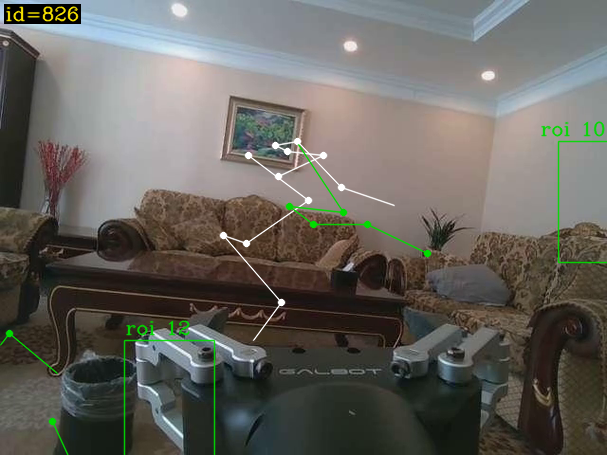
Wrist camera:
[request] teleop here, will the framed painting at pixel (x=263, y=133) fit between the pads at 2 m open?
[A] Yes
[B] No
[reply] A
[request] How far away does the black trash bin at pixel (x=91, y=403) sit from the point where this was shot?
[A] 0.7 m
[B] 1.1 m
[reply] B
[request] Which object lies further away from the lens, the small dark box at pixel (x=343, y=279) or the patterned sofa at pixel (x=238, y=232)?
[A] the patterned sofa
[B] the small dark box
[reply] A
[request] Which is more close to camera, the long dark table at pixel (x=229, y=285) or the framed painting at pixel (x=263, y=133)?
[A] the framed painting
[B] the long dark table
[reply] B
